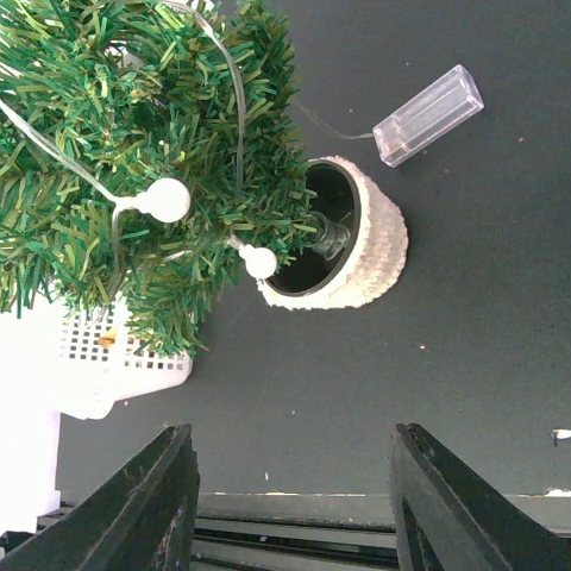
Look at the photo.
If you stood in front of the camera looking at it, would the white bead near (167, 201) be on your right? Answer: yes
From the camera's view, does the white bead near (167, 201) add to the count of things on the gripper's right side? Answer: no
